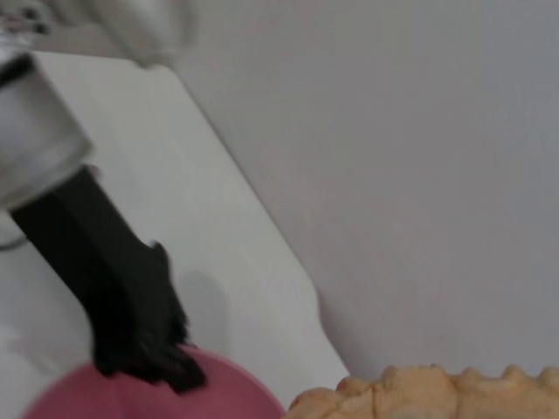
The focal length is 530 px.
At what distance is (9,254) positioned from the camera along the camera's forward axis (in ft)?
1.384

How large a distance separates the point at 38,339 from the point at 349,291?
0.890 feet

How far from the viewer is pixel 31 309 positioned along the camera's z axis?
1.305 ft

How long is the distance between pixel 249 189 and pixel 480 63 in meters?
0.302

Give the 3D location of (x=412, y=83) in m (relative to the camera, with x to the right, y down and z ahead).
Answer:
(0.104, -0.104, 0.434)

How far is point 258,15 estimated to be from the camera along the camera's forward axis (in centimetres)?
55.8

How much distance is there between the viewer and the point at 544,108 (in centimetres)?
35.9

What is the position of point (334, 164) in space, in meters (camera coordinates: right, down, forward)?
(0.047, -0.045, 0.510)

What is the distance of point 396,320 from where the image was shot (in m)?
0.472

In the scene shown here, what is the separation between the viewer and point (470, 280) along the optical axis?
1.357 ft

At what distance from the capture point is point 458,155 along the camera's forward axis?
41.1 centimetres

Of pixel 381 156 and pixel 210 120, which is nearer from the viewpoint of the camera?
pixel 381 156

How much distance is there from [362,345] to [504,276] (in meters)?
0.163

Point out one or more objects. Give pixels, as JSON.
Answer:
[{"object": "pink bowl", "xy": [132, 398]}, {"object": "bread", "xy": [437, 394]}]

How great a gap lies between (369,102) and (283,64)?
12.0 cm

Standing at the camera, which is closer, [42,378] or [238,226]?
[42,378]

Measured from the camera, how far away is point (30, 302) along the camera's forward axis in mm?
402
